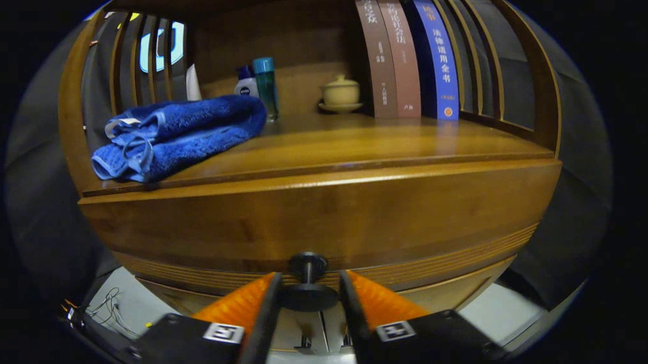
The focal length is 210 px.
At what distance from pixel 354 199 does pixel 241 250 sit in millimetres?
82

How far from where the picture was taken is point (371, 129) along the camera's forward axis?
0.658 ft

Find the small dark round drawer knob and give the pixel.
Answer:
(308, 284)

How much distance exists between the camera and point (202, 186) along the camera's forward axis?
0.114 m

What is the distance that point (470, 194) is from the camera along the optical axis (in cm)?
11.1

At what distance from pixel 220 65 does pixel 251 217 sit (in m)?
0.449

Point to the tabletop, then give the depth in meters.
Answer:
[384, 142], 0.151 meters

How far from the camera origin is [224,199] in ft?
0.349

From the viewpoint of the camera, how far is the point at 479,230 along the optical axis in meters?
0.125

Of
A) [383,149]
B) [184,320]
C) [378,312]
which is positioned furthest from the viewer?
[383,149]

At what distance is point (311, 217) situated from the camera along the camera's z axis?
4.45 inches

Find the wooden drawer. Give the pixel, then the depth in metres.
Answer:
(320, 219), 0.114 metres

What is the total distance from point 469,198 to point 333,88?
289 mm

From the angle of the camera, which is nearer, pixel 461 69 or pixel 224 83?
pixel 461 69

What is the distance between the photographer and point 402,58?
0.768 feet

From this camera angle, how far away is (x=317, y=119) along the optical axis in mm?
310

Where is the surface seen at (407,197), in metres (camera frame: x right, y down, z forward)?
(0.046, 0.009, 0.110)

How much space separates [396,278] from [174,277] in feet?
0.650

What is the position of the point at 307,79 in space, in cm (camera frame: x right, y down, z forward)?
(-3.1, -24.5, 39.1)

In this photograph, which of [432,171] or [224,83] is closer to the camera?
[432,171]
